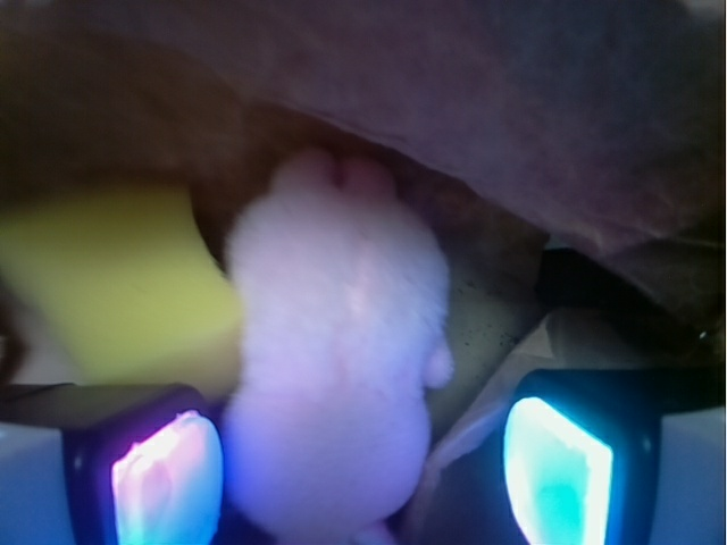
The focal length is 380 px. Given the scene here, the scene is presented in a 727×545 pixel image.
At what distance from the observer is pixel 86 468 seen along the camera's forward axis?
4.3cm

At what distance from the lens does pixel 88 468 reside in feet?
0.143

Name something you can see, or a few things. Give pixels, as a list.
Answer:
- pink bunny (342, 342)
